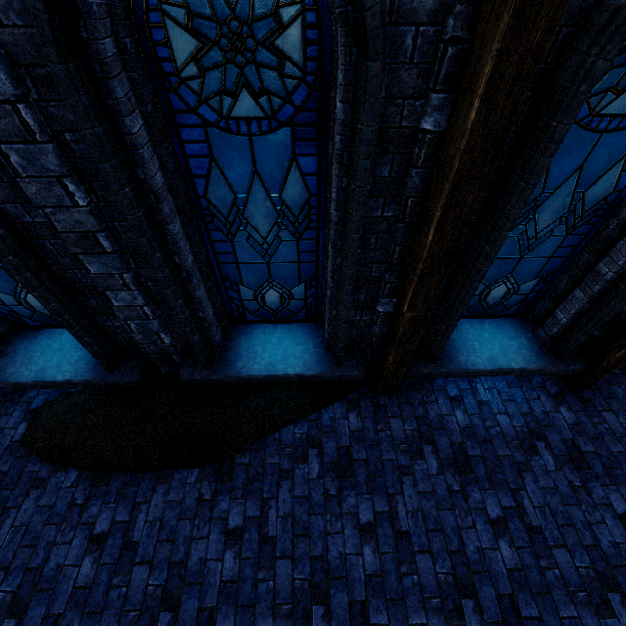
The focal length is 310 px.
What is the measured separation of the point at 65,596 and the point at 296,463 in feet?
8.61

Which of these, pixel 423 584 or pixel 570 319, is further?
pixel 570 319

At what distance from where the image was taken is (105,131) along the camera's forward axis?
2006mm

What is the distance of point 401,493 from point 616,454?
291 cm

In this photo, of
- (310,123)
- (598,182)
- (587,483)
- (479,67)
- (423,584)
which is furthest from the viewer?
(587,483)

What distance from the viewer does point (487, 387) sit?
4.65 m

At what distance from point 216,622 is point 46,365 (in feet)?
12.0

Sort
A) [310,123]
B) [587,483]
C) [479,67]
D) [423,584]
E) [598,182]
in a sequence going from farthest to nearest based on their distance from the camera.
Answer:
[587,483] > [423,584] > [598,182] > [310,123] > [479,67]

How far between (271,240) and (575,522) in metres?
4.70

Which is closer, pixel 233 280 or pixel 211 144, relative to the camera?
pixel 211 144

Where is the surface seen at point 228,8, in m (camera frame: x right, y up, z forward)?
(-0.54, 1.96, 2.01)

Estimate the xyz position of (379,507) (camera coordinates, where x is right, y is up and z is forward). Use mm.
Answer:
(775, -2278, 3672)

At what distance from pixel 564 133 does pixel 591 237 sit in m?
2.14

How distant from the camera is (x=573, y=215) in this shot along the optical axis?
329cm

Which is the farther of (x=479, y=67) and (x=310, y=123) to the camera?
(x=310, y=123)

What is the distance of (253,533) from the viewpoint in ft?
11.5

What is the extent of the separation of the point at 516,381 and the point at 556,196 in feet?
9.19

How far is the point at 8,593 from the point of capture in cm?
318

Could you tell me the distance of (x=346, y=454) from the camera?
405 centimetres

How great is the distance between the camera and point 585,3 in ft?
5.76

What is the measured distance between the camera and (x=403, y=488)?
12.5 ft

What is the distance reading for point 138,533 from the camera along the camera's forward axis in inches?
138

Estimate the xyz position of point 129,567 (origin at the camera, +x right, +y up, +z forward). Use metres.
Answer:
(-1.94, -2.69, 3.31)
